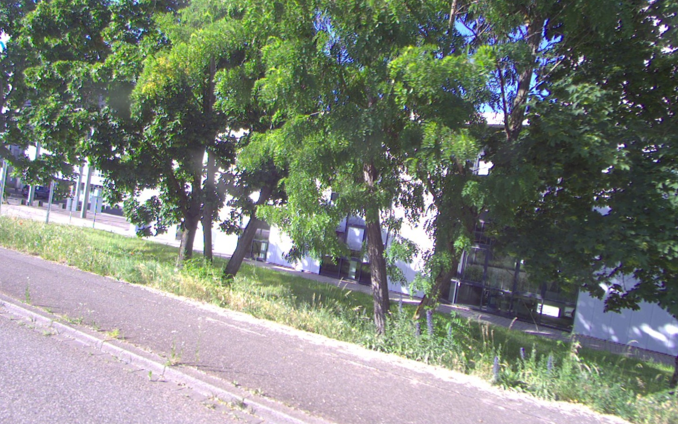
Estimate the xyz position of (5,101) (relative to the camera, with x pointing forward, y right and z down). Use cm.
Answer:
(1964, -1433, -456)

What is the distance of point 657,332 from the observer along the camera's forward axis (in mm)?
17115

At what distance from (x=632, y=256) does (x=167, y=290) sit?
7.24 metres

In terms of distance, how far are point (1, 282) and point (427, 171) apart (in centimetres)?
672

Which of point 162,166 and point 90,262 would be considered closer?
point 90,262

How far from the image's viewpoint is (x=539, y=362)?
12888 mm

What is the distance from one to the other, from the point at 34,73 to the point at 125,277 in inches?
210

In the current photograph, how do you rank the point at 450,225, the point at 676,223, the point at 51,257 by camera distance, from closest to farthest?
the point at 676,223 → the point at 450,225 → the point at 51,257

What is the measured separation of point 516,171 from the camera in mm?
5970

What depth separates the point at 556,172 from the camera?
18.2ft

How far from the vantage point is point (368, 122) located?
502cm

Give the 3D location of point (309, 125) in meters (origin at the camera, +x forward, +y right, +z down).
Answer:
(6.62, -0.42, -1.17)

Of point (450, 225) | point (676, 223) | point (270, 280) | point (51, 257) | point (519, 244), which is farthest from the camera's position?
point (270, 280)

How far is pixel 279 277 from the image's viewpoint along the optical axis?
2018 cm

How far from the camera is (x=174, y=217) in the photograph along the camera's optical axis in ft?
44.3

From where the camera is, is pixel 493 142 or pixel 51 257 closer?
pixel 493 142

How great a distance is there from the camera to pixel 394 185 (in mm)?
8270

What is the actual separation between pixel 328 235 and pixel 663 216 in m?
4.52

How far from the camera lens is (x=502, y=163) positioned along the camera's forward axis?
6965mm

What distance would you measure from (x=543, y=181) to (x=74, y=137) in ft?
34.2

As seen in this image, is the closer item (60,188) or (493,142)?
(493,142)

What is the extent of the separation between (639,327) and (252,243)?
48.5 ft

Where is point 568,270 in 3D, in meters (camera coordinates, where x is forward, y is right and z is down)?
(6.27, 3.07, 0.75)
